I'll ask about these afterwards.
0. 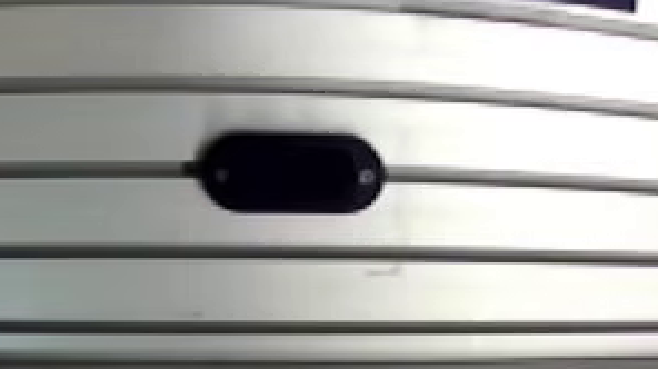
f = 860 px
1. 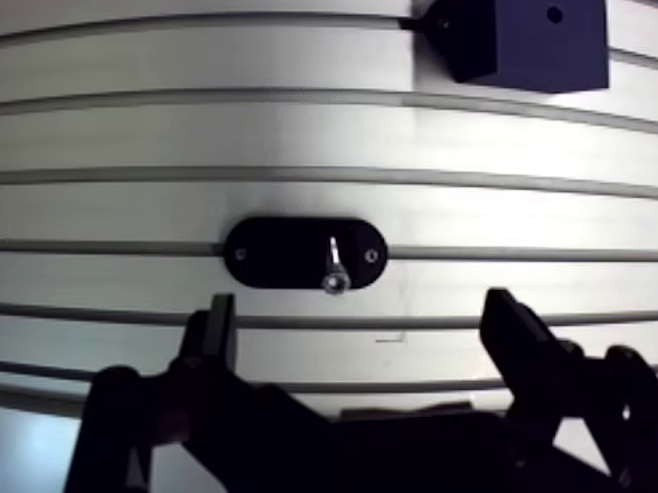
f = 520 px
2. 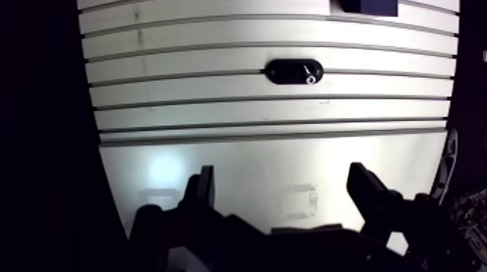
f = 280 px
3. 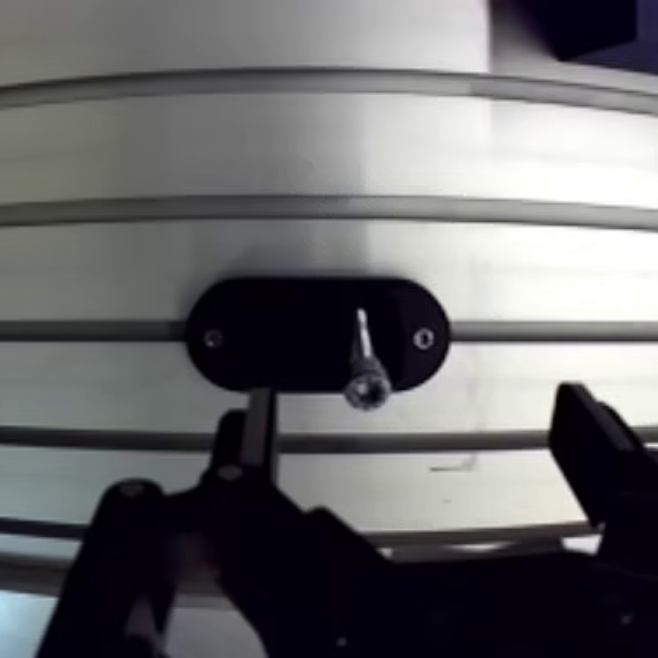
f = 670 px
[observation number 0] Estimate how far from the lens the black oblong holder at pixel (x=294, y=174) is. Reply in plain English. The distance between the lens and the black oblong holder at pixel (x=294, y=174) is 473 mm.
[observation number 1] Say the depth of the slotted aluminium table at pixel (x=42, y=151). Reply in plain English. The distance from the camera to the slotted aluminium table at pixel (x=42, y=151) comes out to 326 mm.
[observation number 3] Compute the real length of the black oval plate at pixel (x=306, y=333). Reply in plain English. The physical length of the black oval plate at pixel (x=306, y=333) comes to roughly 105 mm.
